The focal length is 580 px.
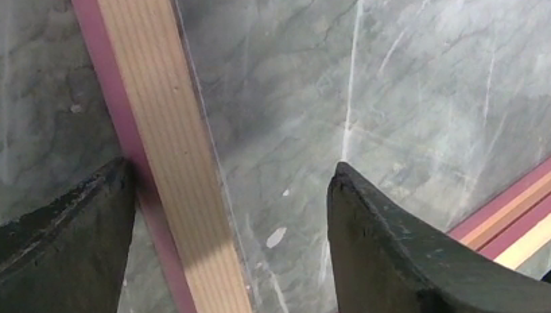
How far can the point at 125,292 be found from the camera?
16.6 cm

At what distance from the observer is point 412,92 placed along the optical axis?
0.687 ft

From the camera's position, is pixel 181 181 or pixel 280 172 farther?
pixel 280 172

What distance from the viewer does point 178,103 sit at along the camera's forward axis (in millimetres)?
143

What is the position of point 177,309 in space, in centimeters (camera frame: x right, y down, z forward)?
(-3.0, 4.5, 17.8)

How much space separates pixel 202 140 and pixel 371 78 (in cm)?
7.0

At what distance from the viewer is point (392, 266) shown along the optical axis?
3.33 inches

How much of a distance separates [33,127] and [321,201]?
10.0 centimetres

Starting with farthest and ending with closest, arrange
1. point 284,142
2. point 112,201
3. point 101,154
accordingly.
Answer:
1. point 284,142
2. point 101,154
3. point 112,201

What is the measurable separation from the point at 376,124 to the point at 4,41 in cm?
12.5

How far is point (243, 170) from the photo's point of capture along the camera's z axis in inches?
6.91

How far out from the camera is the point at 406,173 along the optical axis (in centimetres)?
22.3

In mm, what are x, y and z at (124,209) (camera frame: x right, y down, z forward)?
(-35, 12, 135)

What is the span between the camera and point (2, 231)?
0.311ft

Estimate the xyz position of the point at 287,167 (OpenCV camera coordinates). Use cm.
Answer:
(0.4, 0.3, 18.6)

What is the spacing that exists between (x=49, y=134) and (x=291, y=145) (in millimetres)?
75

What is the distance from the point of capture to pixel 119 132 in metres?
0.146

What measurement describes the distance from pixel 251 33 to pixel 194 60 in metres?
0.019

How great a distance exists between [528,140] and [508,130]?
0.019 meters

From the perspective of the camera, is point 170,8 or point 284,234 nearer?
point 170,8

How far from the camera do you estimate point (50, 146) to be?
0.452ft

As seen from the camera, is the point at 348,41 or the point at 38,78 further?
the point at 348,41

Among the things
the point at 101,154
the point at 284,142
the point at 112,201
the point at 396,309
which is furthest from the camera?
the point at 284,142
